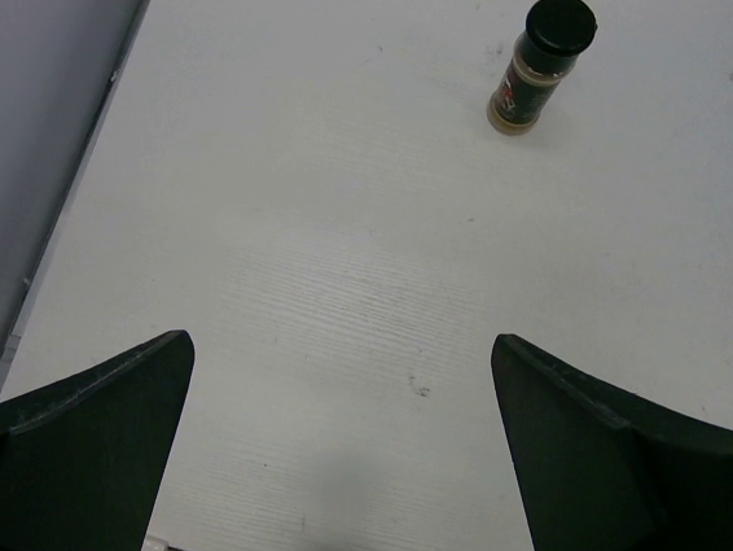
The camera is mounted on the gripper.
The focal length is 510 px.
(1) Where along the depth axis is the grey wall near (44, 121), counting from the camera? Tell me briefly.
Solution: Looking through the camera, the grey wall near (44, 121) is about 38.6 cm away.
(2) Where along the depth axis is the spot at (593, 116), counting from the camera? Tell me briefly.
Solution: Looking through the camera, the spot at (593, 116) is about 39.7 cm away.
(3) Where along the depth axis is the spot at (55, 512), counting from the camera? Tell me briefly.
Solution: Looking through the camera, the spot at (55, 512) is about 8.2 cm away.
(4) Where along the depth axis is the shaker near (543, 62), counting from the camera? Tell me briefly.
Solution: Looking through the camera, the shaker near (543, 62) is about 30.8 cm away.
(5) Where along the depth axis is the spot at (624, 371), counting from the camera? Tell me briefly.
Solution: Looking through the camera, the spot at (624, 371) is about 35.5 cm away.
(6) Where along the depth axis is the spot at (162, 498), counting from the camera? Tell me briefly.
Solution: Looking through the camera, the spot at (162, 498) is about 33.6 cm away.
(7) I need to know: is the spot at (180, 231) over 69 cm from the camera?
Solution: No
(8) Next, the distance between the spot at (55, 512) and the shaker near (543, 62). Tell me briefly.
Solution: The spot at (55, 512) and the shaker near (543, 62) are 32.3 cm apart.
